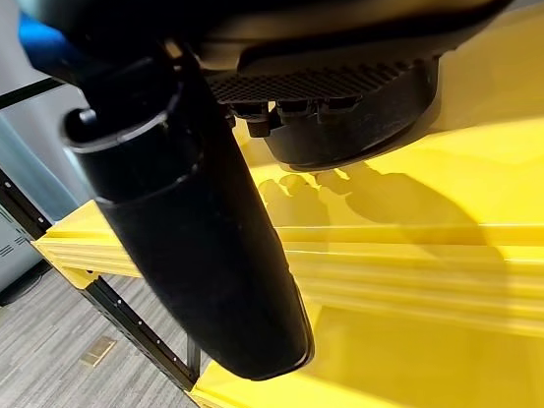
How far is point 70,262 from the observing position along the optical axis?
0.364 metres

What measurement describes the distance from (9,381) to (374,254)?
5.112 feet

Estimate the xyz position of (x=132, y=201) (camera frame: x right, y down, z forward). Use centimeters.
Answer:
(-2.4, -0.1, 5.1)

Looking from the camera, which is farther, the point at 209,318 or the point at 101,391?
the point at 101,391

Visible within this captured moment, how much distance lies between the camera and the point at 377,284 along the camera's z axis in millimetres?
149

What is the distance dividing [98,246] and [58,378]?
1134mm

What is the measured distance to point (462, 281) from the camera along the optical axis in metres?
0.135

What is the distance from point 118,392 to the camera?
93.0 centimetres

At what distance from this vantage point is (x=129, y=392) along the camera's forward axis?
0.918 meters

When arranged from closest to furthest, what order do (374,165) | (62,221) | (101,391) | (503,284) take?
(503,284) → (374,165) → (62,221) → (101,391)

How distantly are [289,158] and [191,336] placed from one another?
0.573ft

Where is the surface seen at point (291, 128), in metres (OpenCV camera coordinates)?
(0.013, -0.052, 0.203)

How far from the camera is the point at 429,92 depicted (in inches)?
8.46

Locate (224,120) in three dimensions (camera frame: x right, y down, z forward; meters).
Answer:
(-0.010, -0.017, 0.060)

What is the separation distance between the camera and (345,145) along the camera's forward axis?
20.2 cm

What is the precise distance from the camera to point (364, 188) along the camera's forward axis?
0.186 metres

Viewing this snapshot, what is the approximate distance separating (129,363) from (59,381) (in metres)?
0.272

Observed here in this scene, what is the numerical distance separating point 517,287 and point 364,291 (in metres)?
0.063

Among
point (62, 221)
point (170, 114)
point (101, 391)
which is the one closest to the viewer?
point (170, 114)

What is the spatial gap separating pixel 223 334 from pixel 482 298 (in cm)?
12.5

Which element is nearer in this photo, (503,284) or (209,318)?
(209,318)

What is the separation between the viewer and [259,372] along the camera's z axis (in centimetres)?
7.4

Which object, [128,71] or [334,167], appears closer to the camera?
[128,71]
